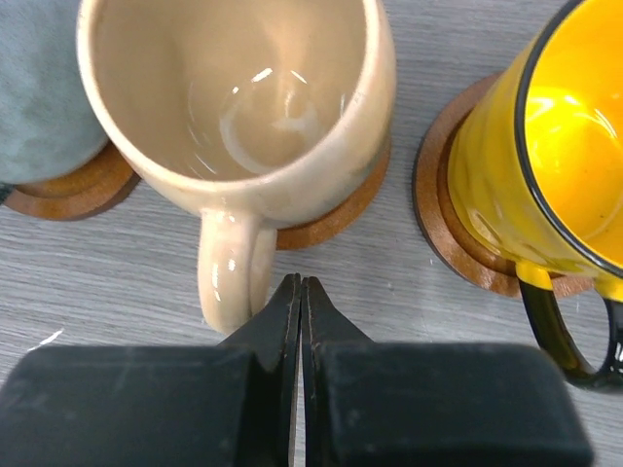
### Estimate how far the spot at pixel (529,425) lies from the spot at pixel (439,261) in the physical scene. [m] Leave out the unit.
0.169

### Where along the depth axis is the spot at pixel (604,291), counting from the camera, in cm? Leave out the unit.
10.8

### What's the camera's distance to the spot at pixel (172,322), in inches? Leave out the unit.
8.0

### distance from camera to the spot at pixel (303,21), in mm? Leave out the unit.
154

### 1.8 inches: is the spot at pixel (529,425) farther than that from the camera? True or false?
False.

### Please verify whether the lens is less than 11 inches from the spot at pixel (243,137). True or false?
True.

